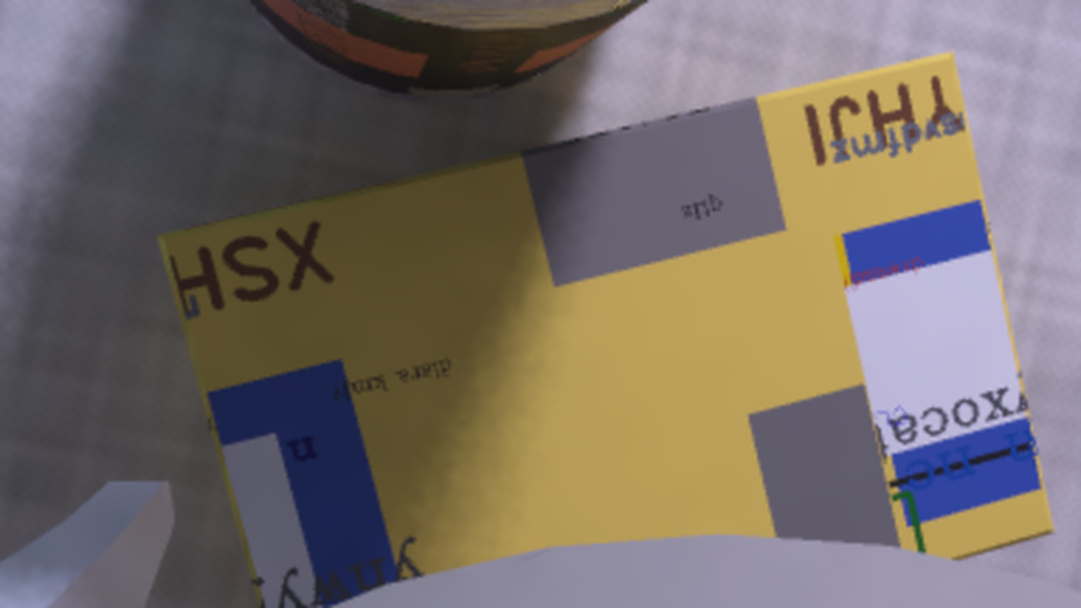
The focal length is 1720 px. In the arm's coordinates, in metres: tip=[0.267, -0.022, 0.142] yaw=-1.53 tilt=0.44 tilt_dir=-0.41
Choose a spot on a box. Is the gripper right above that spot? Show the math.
Box: pixel (623, 347)
Spot straight below the gripper: (592, 395)
Gap right in the image ≈ 0.004 m
Gap up in the image ≈ 0.006 m
Image right, in the arm's axes = (cos(yaw), sin(yaw)) = (cos(-1.53), sin(-1.53)) = (0.041, -0.999)
Image up, in the arm's axes = (-sin(yaw), cos(yaw)) = (0.999, 0.041)
Move = gap right * image right + gap up * image up = 0.004 * (0.041, -0.999) + 0.006 * (0.999, 0.041) = (0.006, -0.004) m
Goal = tip + move = (0.267, -0.022) + (0.006, -0.004) = (0.273, -0.026) m
Length of the move = sqrt(0.006^2 + (-0.004)^2) = 0.007 m
Lined up (within 0.02 m)? 0.007 < 0.02, so yes
